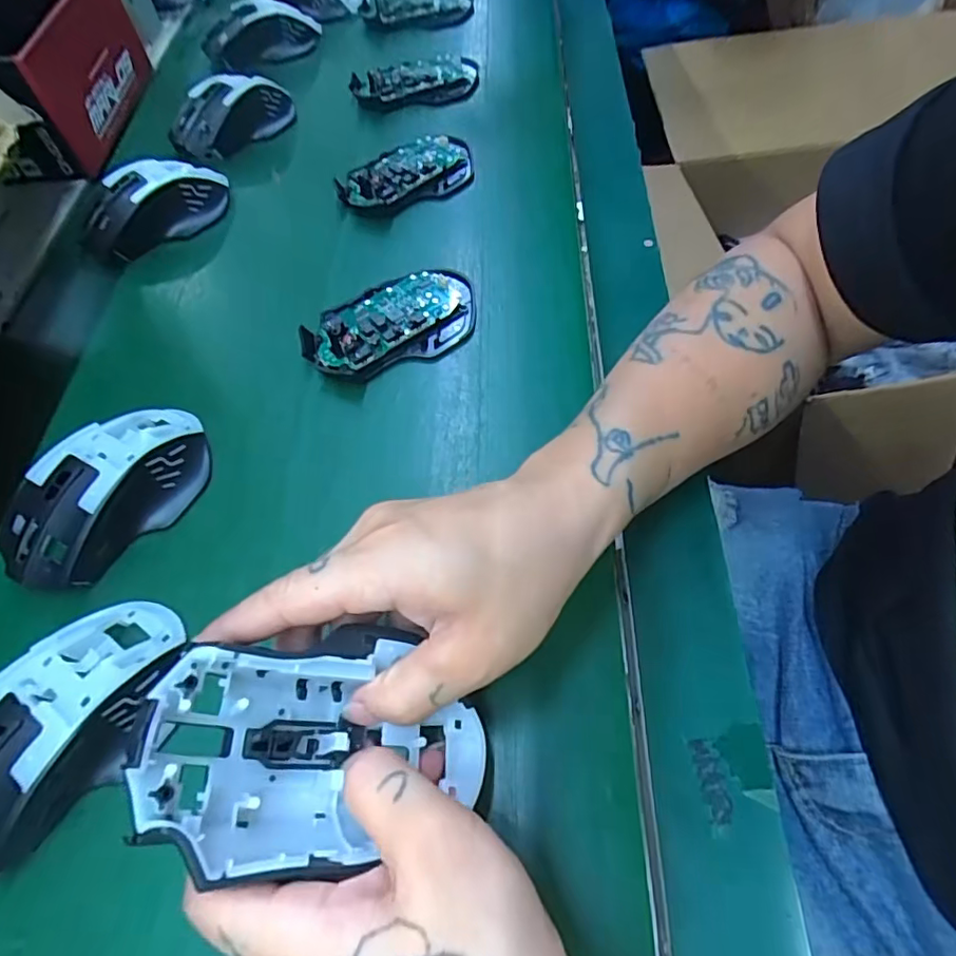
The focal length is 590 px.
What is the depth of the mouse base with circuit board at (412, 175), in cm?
46.4
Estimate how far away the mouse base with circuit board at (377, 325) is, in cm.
37.6
